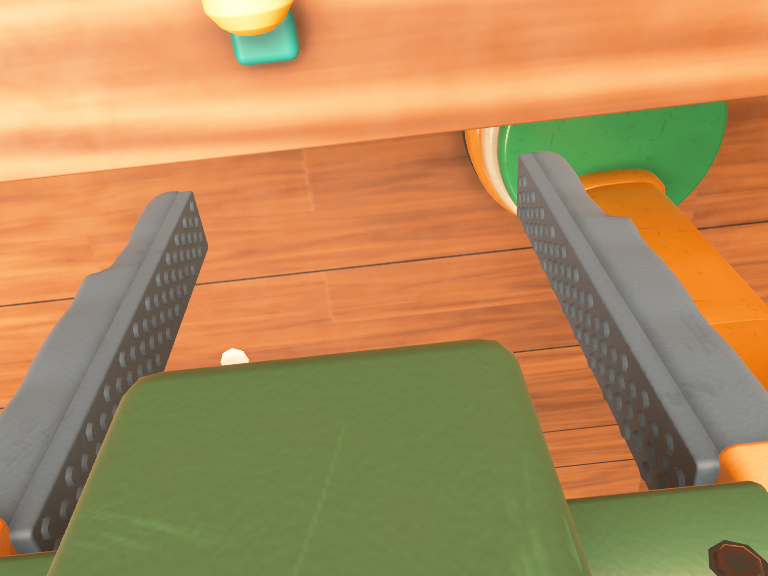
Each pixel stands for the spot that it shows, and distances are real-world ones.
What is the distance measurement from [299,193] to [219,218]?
0.543 ft

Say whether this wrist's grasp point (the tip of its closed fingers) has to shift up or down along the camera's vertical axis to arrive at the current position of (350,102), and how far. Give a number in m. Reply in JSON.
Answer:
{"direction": "up", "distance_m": 0.088}

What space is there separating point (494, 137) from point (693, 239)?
13.25 inches

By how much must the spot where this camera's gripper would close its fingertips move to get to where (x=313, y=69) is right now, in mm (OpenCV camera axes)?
(-34, -103, 207)

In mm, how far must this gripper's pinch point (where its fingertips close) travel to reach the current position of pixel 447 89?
242

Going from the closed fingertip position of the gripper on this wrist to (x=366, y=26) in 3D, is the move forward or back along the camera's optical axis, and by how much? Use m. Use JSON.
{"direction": "forward", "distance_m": 0.196}

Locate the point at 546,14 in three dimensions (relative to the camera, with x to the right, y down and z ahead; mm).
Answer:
(91, -153, 364)

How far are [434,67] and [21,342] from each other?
4.375 ft

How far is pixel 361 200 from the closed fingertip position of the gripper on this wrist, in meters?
1.10

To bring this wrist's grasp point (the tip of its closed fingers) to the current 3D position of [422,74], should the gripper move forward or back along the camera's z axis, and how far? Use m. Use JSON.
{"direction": "forward", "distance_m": 0.212}

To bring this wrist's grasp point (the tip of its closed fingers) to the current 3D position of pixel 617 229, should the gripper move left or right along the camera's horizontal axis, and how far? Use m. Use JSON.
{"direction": "right", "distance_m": 0.051}

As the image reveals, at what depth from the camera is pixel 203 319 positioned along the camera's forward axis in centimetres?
139.8

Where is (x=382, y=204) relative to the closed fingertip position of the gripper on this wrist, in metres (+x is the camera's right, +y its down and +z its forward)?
(0.004, -0.140, 1.098)

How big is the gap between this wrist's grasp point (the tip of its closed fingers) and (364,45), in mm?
232

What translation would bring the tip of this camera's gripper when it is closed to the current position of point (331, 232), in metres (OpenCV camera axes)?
(-0.098, -0.088, 1.127)

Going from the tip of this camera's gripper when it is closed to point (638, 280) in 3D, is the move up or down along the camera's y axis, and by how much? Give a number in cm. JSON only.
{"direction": "down", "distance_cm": 2.1}

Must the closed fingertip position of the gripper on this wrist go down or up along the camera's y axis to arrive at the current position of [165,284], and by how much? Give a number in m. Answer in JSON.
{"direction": "down", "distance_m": 0.021}

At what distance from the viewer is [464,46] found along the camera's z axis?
1.220 feet

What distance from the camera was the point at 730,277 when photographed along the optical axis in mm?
787

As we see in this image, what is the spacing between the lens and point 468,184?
125.0 centimetres
